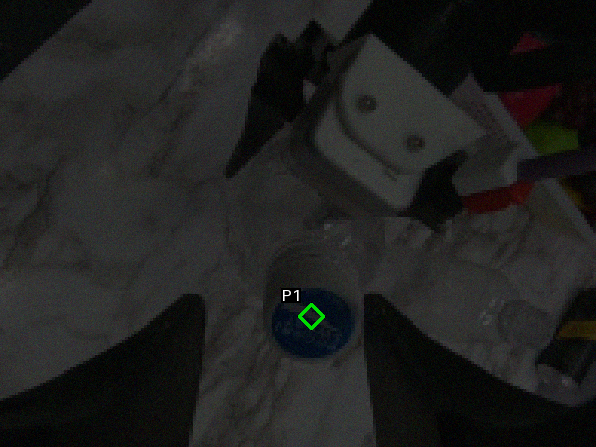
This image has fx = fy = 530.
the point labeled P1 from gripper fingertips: 0.010 meters
